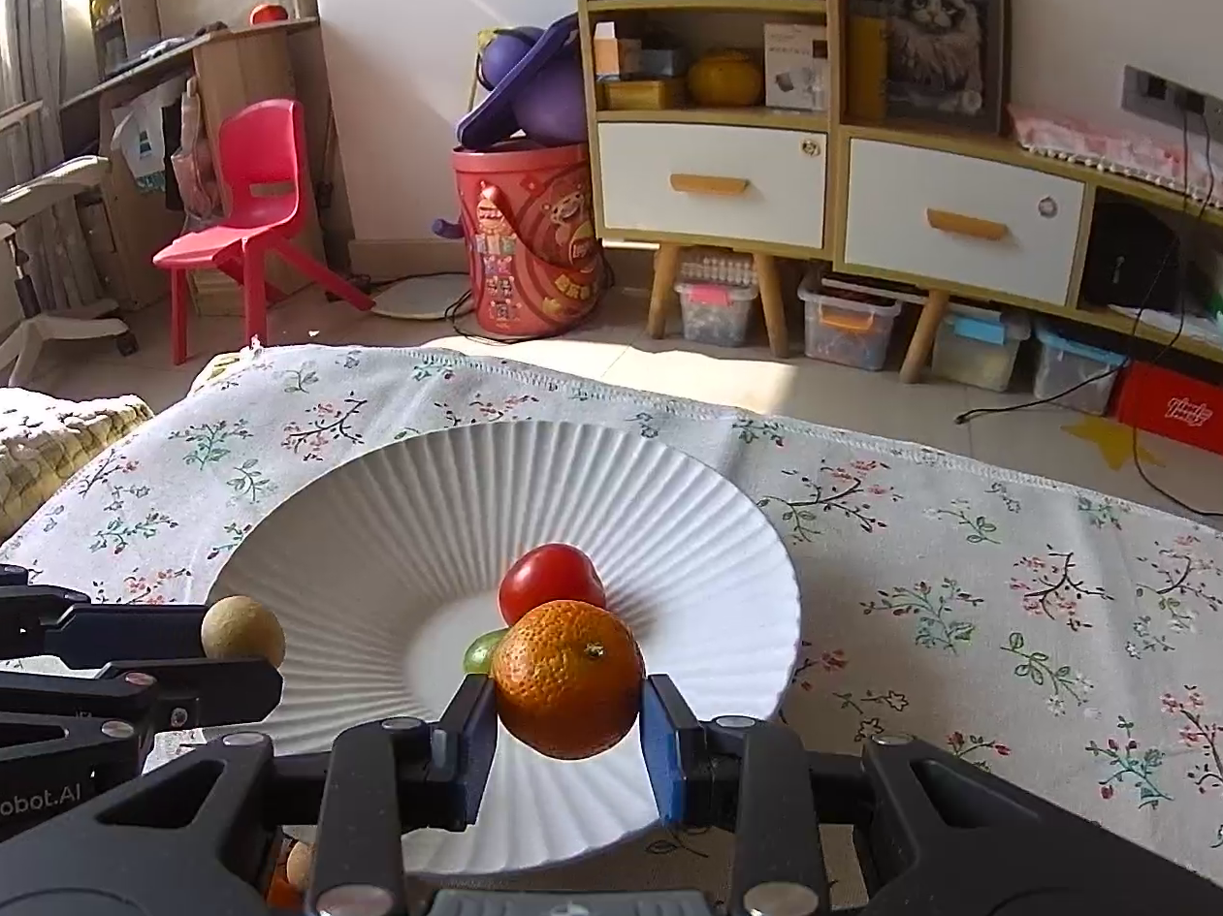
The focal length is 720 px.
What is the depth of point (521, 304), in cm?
124.3
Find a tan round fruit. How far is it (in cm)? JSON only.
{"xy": [235, 628], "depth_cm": 18.3}
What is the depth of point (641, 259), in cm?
127.6
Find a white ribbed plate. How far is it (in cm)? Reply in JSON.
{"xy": [380, 567], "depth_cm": 28.2}
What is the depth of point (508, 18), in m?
1.173
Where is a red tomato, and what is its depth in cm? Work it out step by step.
Pixel: (553, 571)
Opposite edges: (500, 589), (595, 572)
Span in the image = √((595 − 500)² + (589 − 572)²) = 97 px
Actual span ≈ 3.4 cm
Depth = focal length × actual span ÷ span in the image = 720 × 3.4 ÷ 97 = 25.2 cm
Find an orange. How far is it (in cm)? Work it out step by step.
Pixel: (569, 663)
Opposite edges: (556, 601), (582, 757)
Span in the image = √((582 − 556)² + (757 − 601)²) = 158 px
Actual span ≈ 3.0 cm
Depth = focal length × actual span ÷ span in the image = 720 × 3.0 ÷ 158 = 13.7 cm
